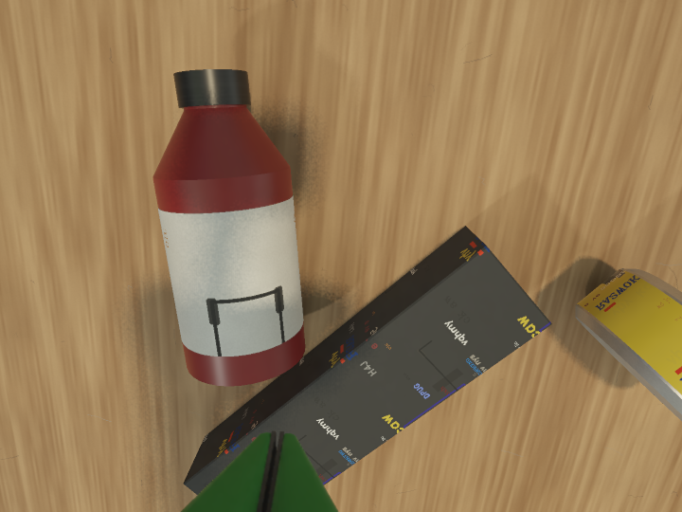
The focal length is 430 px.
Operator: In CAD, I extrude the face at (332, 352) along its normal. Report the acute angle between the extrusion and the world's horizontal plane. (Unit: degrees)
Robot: 0°
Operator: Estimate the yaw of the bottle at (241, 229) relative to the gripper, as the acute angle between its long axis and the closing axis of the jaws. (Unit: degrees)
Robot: 85°
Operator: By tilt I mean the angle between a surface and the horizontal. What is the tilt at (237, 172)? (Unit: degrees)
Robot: 41°
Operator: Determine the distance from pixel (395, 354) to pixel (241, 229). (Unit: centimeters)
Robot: 9.5 cm
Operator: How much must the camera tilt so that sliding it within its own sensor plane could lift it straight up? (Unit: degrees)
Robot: 72°
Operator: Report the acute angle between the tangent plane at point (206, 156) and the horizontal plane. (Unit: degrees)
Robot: 32°
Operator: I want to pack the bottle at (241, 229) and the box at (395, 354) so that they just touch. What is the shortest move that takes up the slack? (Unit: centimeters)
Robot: 1.2 cm
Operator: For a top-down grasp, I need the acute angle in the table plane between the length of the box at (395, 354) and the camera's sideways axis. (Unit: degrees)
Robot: 42°
